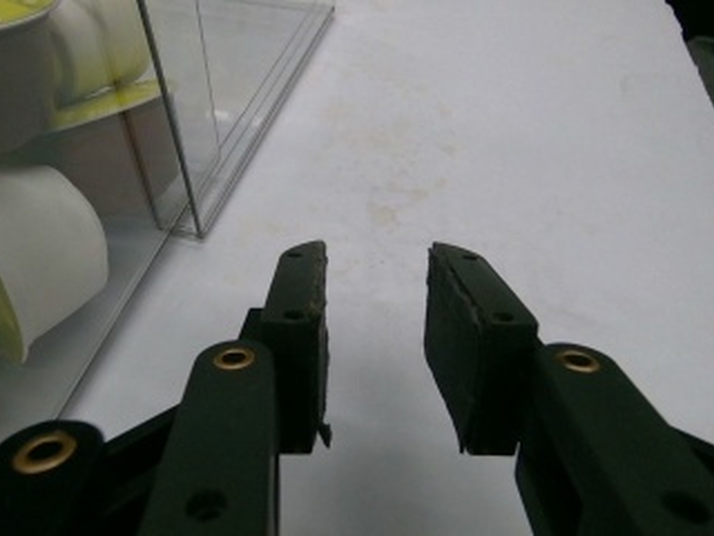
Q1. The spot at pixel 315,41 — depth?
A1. It's about 261 mm away.

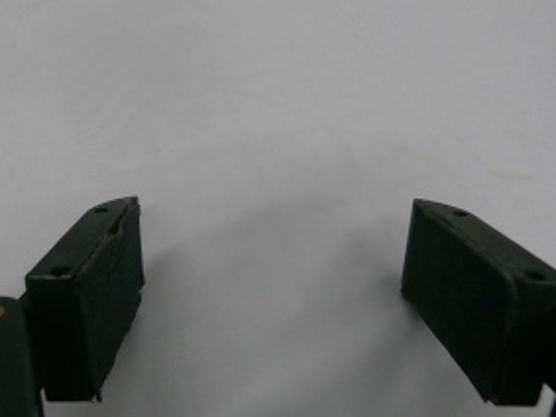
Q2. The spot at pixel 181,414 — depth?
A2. It's about 121 mm away.

